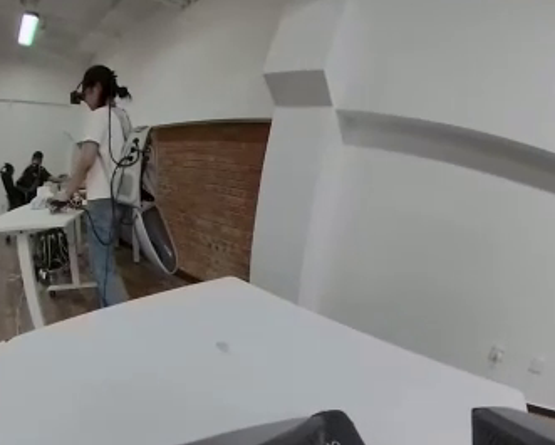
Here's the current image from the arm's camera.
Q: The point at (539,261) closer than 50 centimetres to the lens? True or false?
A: False
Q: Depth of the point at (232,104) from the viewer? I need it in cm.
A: 178.0 centimetres
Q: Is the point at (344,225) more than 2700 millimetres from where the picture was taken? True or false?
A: False
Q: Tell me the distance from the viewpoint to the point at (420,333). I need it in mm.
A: 1120 millimetres
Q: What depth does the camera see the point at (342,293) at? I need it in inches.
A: 55.0 inches
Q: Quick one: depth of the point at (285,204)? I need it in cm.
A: 141.0 centimetres
